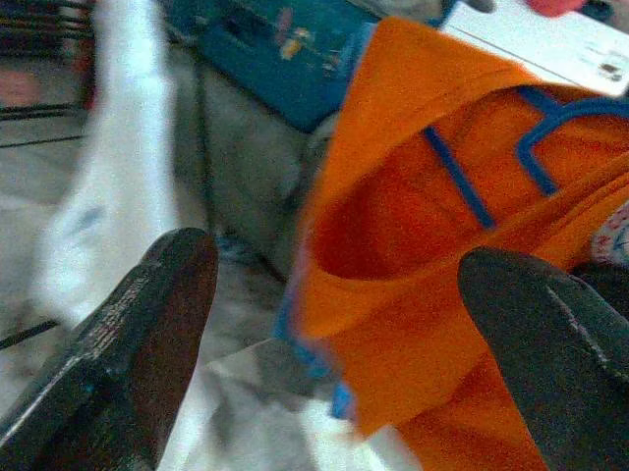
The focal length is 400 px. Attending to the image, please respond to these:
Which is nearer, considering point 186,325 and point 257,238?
point 186,325

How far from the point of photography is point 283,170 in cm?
83.3

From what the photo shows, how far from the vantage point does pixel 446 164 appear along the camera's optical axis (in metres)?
0.310

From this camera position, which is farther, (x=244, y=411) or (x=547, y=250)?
(x=244, y=411)

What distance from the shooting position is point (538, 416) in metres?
0.074

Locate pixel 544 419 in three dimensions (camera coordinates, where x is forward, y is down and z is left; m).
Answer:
(0.072, 0.034, -0.041)

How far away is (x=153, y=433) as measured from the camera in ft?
0.224

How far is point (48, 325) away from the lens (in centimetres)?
76.0

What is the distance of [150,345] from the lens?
64mm

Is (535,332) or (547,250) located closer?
(535,332)

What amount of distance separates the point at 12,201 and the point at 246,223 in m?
0.558

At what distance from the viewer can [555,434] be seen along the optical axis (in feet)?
0.226

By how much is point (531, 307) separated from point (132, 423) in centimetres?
7.3

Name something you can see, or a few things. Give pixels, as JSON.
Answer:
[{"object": "blue hanger", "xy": [537, 138]}]

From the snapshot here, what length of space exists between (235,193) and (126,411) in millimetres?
874

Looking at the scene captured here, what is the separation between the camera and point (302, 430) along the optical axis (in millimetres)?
818

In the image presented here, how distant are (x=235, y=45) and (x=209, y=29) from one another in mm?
79

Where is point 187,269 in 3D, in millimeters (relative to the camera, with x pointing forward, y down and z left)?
(81, 7, 26)
